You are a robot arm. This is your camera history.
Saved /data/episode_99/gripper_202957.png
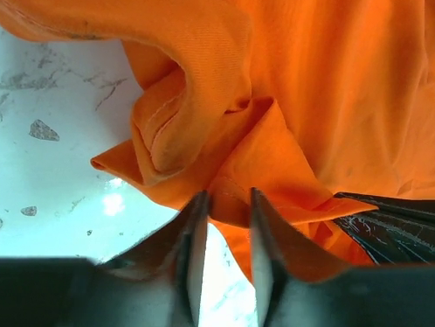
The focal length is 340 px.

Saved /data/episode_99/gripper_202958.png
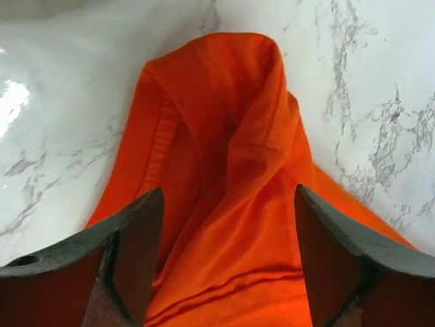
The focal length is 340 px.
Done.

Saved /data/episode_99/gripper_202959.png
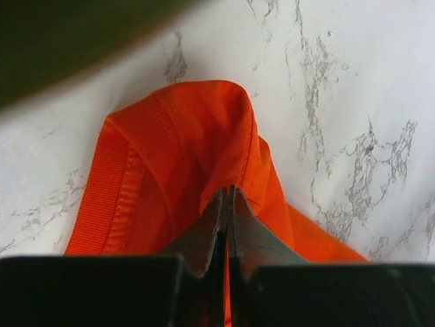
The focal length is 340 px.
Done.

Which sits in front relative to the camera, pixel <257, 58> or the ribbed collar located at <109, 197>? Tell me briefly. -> The closer one is the ribbed collar located at <109, 197>.
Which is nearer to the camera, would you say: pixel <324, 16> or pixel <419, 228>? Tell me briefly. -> Pixel <324, 16> sits closer.
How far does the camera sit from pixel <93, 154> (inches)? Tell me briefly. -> I'd say 6.7 in.
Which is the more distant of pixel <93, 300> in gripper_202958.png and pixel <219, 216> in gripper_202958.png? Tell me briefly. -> It would be pixel <219, 216> in gripper_202958.png.
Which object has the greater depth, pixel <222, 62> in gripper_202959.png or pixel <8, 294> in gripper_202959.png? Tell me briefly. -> Pixel <222, 62> in gripper_202959.png.
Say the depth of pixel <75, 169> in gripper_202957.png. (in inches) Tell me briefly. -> Looks like 5.6 in.
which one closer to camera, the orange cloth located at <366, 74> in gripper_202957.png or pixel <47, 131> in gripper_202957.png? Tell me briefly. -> Pixel <47, 131> in gripper_202957.png is the nearer one.
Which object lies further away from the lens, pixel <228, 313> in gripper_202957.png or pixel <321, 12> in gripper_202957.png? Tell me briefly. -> Pixel <228, 313> in gripper_202957.png is further.
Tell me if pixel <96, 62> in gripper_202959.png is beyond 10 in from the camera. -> no
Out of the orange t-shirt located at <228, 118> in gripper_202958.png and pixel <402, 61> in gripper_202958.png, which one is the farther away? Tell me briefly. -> pixel <402, 61> in gripper_202958.png
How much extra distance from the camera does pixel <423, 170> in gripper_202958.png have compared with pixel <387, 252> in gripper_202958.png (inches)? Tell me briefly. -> Approximately 7.5 in.
